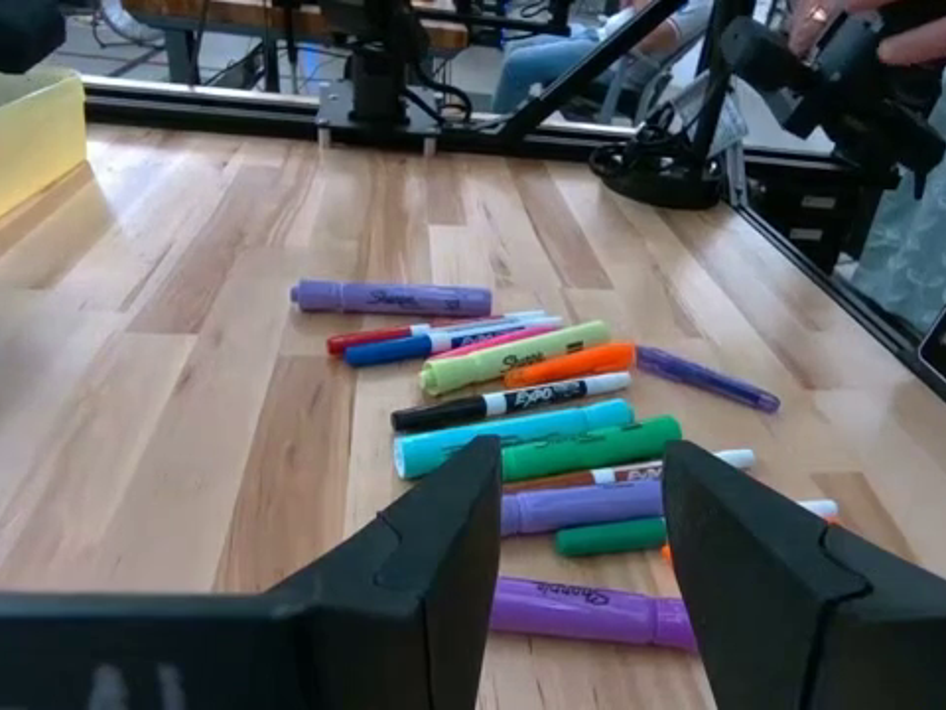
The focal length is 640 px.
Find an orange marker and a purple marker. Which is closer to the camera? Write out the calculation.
Orange marker: pixel (608, 357), depth ≈ 38.3 cm
Purple marker: pixel (539, 608), depth ≈ 23.0 cm
Comparison: 23.0 < 38.3
Answer: purple marker
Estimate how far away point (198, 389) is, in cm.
32.3
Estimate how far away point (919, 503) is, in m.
0.323
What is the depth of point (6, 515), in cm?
24.7
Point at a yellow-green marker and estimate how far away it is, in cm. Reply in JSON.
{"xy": [450, 373], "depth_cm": 34.4}
